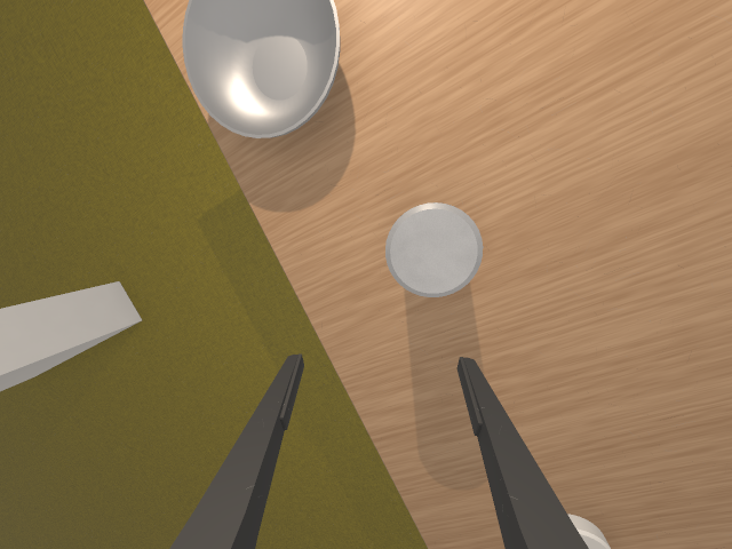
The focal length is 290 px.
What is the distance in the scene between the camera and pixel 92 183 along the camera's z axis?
119.4 cm

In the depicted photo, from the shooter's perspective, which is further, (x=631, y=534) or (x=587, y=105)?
(x=631, y=534)

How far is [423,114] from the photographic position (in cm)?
29.2

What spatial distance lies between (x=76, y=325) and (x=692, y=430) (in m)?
1.59

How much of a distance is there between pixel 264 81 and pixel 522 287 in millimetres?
350

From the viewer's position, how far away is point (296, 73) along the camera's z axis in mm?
303

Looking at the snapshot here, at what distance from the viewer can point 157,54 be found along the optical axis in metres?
1.03

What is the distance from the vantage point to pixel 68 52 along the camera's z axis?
1.09 meters

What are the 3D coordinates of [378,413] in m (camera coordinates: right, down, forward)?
(0.015, 0.178, 0.374)

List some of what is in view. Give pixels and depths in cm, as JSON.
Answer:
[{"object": "bowl", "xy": [261, 61], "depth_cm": 30.8}, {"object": "can", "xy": [434, 249], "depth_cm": 19.8}]

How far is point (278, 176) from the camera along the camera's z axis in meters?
0.34

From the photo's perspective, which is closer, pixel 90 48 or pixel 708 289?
pixel 708 289

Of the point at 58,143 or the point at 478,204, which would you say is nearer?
the point at 478,204

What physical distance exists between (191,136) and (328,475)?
4.814 feet

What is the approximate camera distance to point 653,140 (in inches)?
10.22

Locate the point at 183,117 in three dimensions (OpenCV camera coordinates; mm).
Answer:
(-659, -568, 1055)

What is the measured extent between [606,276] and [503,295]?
96 millimetres

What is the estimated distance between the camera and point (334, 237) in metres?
0.34
